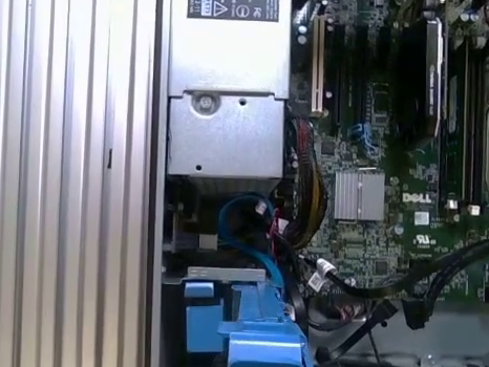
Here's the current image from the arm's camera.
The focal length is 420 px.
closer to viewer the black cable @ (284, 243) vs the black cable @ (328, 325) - The black cable @ (284, 243).
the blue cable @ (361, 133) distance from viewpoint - 36 cm.
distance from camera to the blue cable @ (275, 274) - 28 cm.
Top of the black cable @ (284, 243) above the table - 10 cm.
